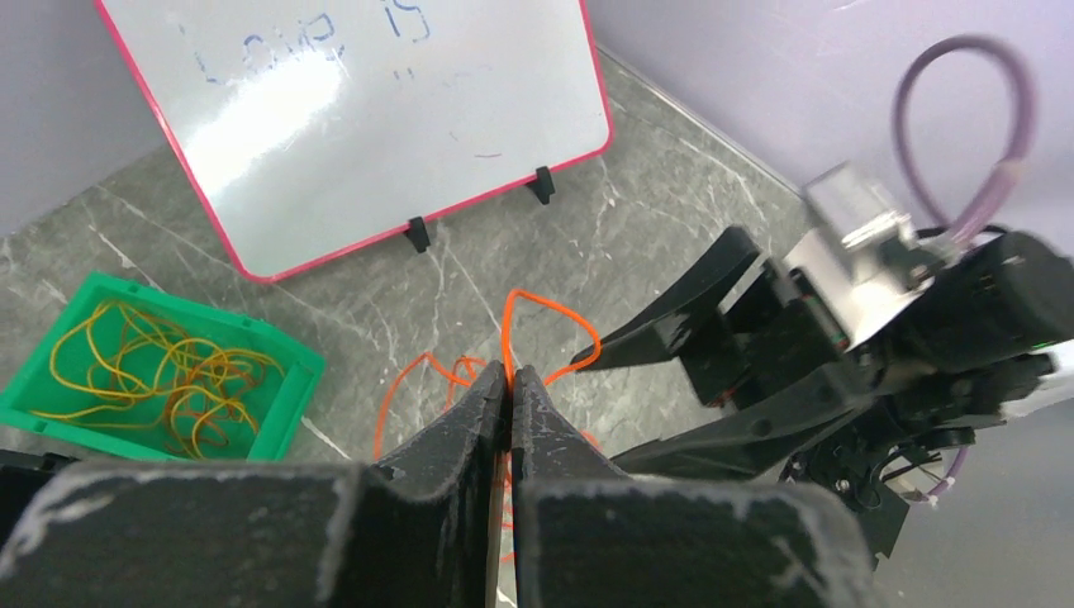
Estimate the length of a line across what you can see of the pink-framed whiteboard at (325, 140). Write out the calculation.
Real size ≈ 42.9 cm
Endpoints: (169, 140), (609, 140)
Size in the image = 609 − 169 = 440 px
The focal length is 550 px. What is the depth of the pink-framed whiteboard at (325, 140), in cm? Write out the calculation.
Distance = focal length × real size / size in the image = 550 × 42.9 / 440 = 53.6 cm
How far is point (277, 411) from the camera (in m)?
0.435
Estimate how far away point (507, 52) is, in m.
0.552
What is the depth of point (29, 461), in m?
0.359
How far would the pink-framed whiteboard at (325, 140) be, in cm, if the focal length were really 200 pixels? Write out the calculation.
Distance = focal length × real size / size in the image = 200 × 42.9 / 440 = 19.5 cm
